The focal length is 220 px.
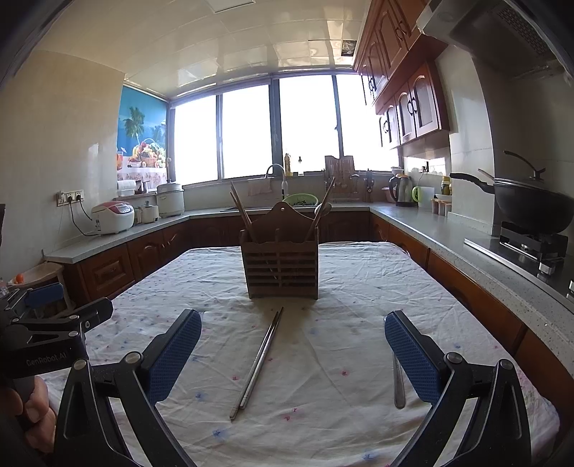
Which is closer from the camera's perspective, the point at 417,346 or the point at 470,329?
the point at 417,346

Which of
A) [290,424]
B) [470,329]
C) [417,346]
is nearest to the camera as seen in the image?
[417,346]

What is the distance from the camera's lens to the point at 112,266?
916 mm

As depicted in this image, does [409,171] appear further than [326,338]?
Yes

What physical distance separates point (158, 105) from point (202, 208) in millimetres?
1468

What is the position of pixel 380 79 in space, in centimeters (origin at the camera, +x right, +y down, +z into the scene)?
(66.1, -124.5, 120.3)

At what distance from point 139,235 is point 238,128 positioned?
169.8 cm

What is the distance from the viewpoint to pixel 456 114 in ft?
2.230

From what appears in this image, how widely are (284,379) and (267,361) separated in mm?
40

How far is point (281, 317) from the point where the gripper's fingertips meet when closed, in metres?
0.258

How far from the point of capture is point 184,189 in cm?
227.6

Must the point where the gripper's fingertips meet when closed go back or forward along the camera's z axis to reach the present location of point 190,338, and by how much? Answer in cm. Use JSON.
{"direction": "back", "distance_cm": 3.7}

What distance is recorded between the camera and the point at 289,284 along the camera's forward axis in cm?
43.1

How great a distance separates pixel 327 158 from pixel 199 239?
1.344 metres

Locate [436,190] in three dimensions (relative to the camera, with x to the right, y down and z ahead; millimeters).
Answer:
(984, -379, 1235)

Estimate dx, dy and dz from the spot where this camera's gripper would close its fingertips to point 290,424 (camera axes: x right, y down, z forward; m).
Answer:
(-0.002, 0.141, 0.040)

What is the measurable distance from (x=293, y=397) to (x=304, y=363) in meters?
0.059

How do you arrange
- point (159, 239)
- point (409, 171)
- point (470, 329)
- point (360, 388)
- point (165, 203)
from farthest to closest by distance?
1. point (409, 171)
2. point (165, 203)
3. point (159, 239)
4. point (470, 329)
5. point (360, 388)

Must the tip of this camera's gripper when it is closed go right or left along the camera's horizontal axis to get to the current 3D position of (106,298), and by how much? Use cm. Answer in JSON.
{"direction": "left", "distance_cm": 15.4}

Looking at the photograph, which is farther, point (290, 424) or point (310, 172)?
point (310, 172)

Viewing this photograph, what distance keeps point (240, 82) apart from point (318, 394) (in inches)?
110.49

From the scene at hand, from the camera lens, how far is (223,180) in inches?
90.68

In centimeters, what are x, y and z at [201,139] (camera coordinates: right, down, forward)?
(-107.7, -128.0, 226.4)

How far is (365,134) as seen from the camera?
80.21 inches

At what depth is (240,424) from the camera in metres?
0.168

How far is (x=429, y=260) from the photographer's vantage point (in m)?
0.626

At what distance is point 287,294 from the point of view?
17.19 inches
